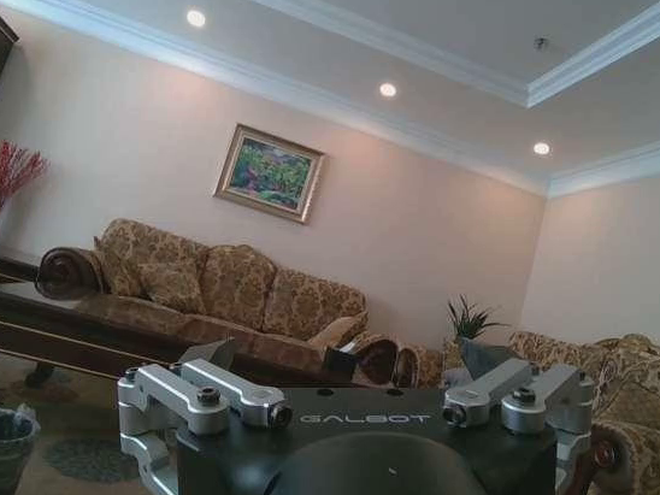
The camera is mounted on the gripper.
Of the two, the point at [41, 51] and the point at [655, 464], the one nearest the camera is the point at [655, 464].
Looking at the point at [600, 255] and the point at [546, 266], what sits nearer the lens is the point at [600, 255].
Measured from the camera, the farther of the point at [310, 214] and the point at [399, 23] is the point at [310, 214].
